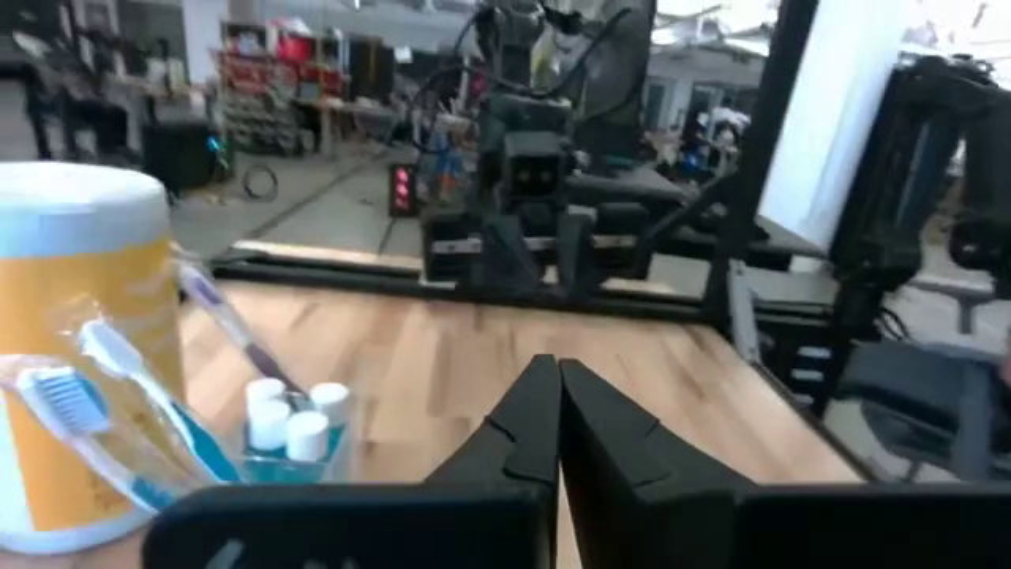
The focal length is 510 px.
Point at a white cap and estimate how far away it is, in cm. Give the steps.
Pixel: (307, 429)
Edges: (307, 411), (307, 460)
Apparent span = 460 - 411 = 49 px
Physical span ~ 2.7 cm
Depth = focal length * physical span / apparent span = 510 * 2.7 / 49 = 28.1 cm
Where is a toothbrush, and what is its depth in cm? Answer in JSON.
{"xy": [106, 346], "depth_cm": 23.9}
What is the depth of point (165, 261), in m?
0.296
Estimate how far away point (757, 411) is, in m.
0.552
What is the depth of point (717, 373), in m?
0.626
